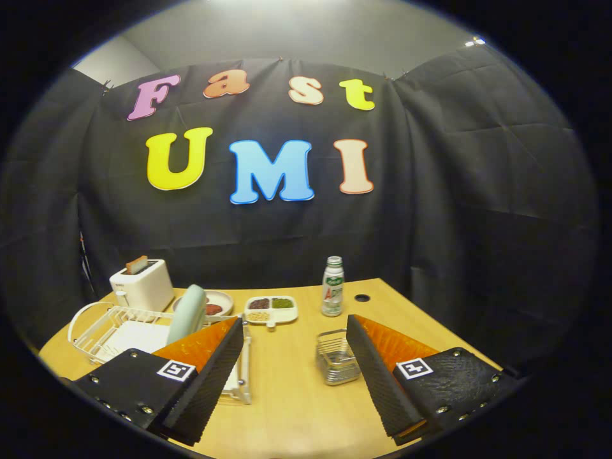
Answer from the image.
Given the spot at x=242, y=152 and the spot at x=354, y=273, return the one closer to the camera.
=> The spot at x=242, y=152 is nearer.
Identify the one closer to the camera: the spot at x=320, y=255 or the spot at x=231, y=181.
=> It's the spot at x=231, y=181.
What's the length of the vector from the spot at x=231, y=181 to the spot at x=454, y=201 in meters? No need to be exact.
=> Approximately 0.96 m.
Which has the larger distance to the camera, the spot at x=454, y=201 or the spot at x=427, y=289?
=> The spot at x=427, y=289 is farther.
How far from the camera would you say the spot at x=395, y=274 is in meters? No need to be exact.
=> The depth is 1.01 m.
